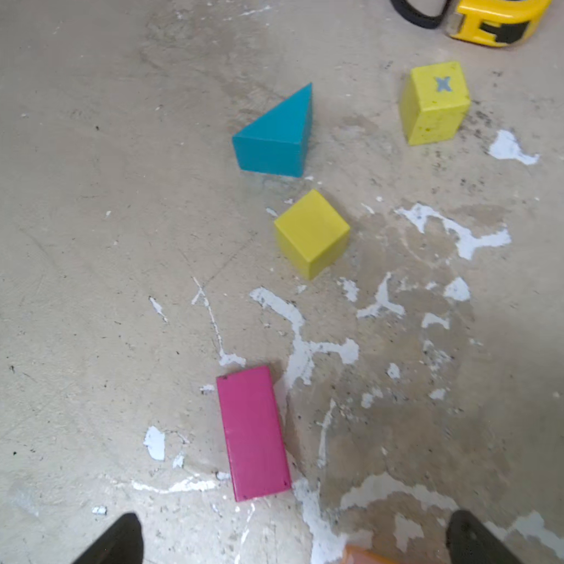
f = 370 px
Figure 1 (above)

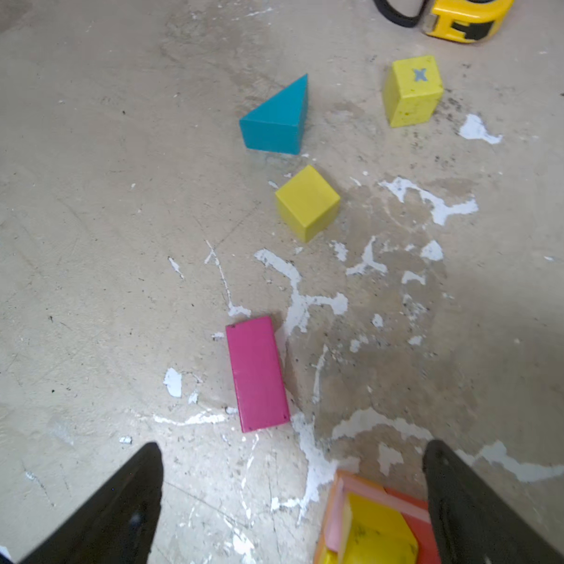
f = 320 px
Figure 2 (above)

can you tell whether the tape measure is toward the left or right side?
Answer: right
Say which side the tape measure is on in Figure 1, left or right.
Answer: right
